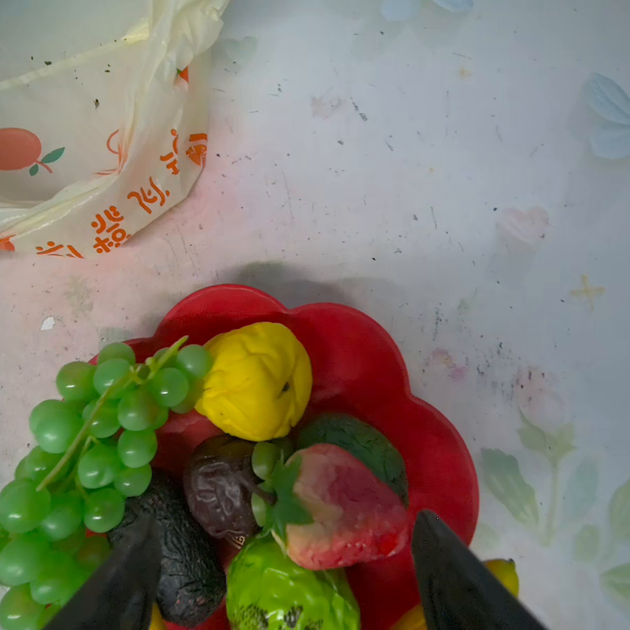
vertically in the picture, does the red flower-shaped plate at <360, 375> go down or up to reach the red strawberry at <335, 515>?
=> down
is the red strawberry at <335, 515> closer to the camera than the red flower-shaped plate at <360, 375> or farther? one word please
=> closer
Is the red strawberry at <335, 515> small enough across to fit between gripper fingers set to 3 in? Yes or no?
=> yes
